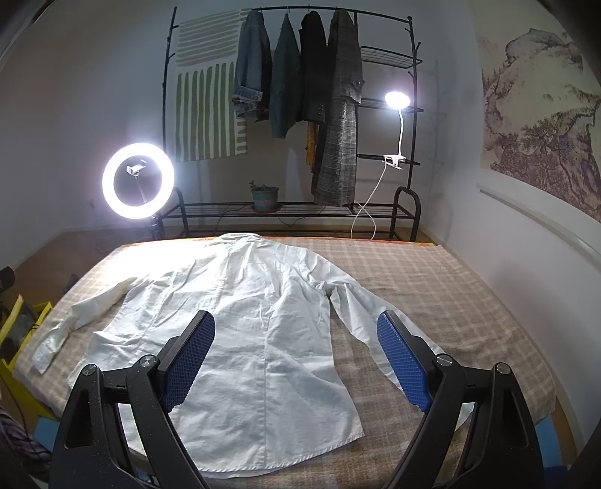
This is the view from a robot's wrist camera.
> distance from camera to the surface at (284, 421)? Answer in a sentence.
That's 8.8 in.
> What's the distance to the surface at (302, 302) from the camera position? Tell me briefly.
Estimated at 16.5 in.
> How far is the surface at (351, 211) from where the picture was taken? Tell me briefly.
Depth: 51.3 in.
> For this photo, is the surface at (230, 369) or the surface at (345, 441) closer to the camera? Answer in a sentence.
That would be the surface at (345, 441).
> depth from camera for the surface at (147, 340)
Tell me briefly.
Maybe 12.8 in.
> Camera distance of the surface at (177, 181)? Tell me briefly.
About 62.1 in.
